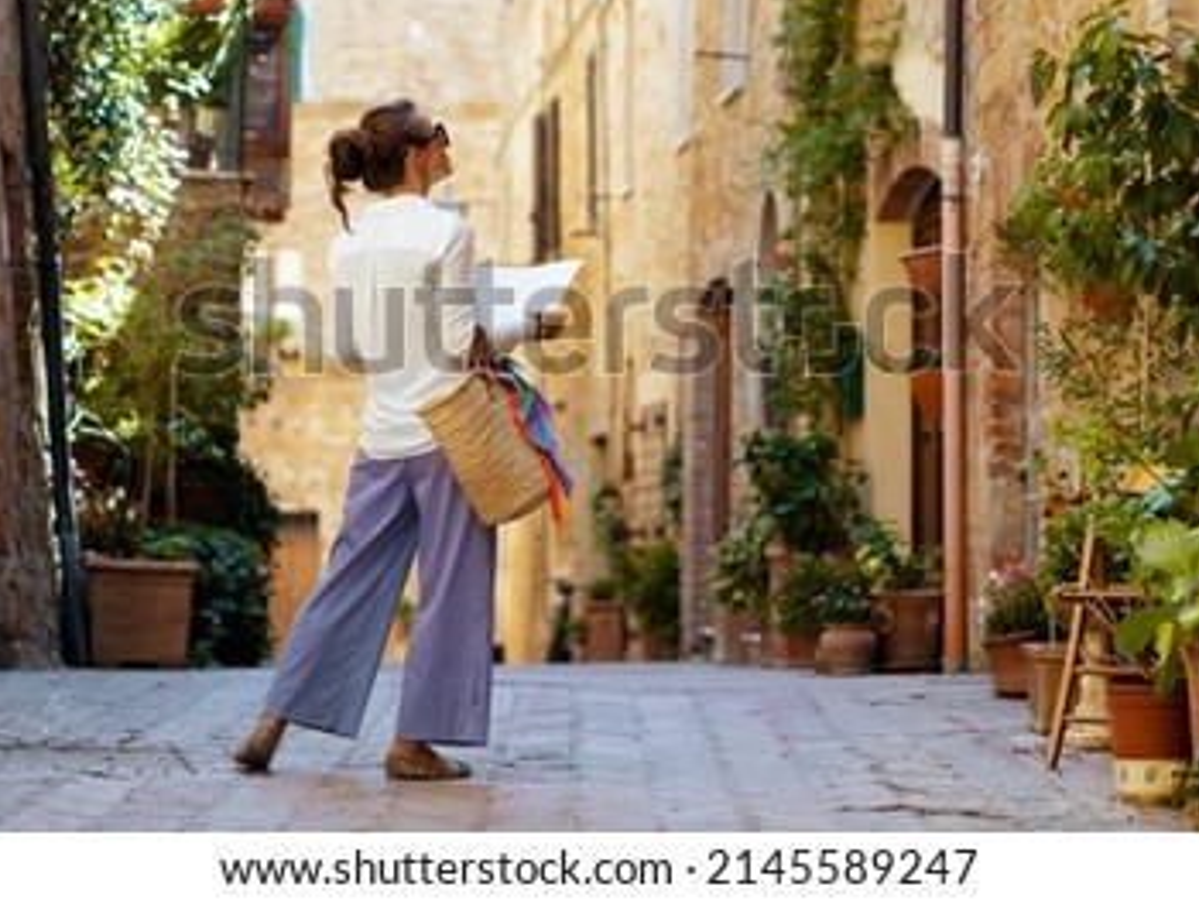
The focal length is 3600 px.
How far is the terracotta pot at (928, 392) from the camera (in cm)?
1483.6
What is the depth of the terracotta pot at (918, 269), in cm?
1471.1
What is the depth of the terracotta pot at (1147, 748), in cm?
768.4
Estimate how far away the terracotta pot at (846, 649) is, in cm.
1475.0
